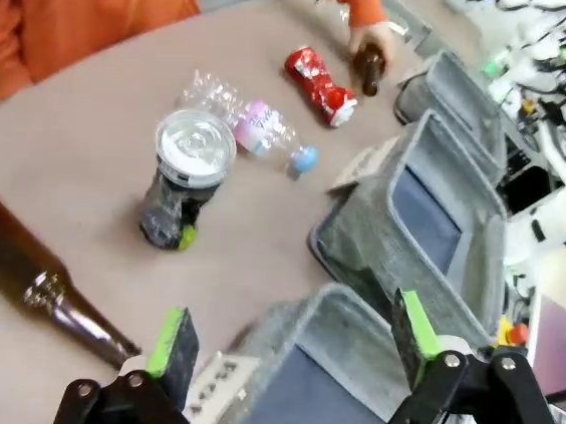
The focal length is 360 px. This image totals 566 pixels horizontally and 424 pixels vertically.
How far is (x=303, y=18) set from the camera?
2.176 feet

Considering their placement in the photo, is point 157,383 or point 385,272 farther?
point 385,272

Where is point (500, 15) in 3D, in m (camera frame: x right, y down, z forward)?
(1.786, -1.620, 2.303)

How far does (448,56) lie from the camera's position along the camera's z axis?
2.425 ft

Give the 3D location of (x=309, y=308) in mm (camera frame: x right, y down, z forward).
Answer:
(20, 73, 269)

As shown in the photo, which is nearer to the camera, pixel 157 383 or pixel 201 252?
pixel 157 383

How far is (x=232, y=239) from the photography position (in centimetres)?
36.1

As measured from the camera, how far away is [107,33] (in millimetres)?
410

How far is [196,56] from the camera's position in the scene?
465 mm

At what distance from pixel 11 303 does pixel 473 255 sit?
0.579m

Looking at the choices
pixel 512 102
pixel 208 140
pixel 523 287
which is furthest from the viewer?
pixel 512 102

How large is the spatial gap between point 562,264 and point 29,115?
130.6 centimetres

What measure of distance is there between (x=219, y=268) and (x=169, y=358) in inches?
9.29

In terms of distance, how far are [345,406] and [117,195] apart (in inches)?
11.96

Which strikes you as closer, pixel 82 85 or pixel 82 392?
pixel 82 392

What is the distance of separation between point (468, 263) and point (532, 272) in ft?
1.500

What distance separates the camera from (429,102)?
1.905ft

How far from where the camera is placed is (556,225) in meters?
0.671

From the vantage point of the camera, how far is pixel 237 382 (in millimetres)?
231

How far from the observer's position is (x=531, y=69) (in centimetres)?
141.1

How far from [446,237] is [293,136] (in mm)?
293

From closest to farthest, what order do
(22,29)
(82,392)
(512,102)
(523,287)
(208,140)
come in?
(82,392), (208,140), (22,29), (523,287), (512,102)

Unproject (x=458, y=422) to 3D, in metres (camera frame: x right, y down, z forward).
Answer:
(0.182, 0.219, 0.303)
